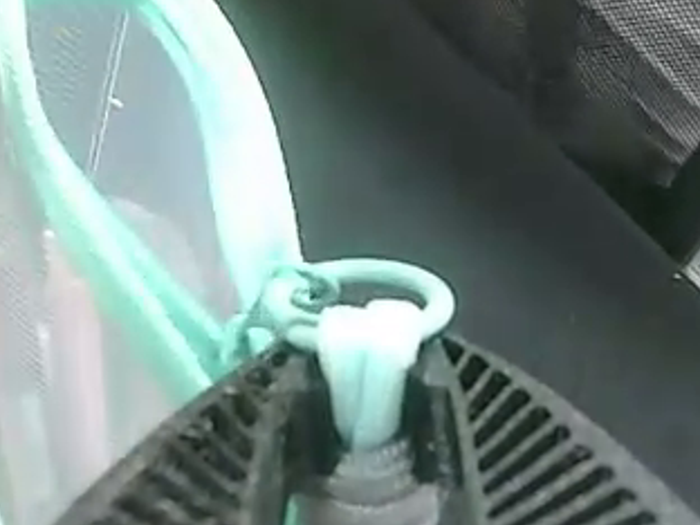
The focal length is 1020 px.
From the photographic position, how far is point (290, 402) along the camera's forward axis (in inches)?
4.60

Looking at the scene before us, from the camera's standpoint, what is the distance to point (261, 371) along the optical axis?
0.122 meters

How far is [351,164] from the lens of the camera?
0.495m

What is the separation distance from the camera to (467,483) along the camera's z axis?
0.100 m

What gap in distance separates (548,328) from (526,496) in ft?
1.242

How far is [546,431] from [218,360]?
6.5cm

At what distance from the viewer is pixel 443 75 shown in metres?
0.563

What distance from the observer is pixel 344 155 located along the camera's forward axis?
498 millimetres

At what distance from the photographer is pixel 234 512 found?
9.9 cm

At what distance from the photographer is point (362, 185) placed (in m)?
0.488

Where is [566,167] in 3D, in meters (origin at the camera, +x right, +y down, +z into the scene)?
(0.118, -0.052, 0.544)

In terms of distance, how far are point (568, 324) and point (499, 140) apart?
11.9cm

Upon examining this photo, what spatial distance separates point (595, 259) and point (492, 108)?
0.107 m

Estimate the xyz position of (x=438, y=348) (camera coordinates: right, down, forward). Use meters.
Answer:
(0.011, 0.011, 0.125)

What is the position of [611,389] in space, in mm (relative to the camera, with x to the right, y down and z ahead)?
(118, 57, 457)

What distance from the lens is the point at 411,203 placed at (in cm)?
49.2

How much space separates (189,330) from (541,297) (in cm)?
34.0
